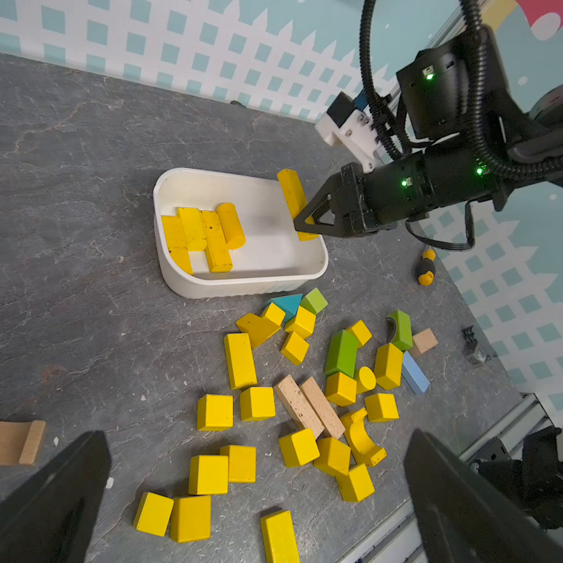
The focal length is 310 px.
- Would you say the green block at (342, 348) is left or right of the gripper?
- right
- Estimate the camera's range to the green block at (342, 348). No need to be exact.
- 44cm
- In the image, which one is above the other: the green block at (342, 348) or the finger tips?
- the green block at (342, 348)
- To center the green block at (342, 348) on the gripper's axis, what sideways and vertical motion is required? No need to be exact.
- 13cm right and 20cm down
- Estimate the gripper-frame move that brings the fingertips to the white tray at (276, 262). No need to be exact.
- 4cm right, 12cm down and 39cm forward
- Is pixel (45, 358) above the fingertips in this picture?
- yes
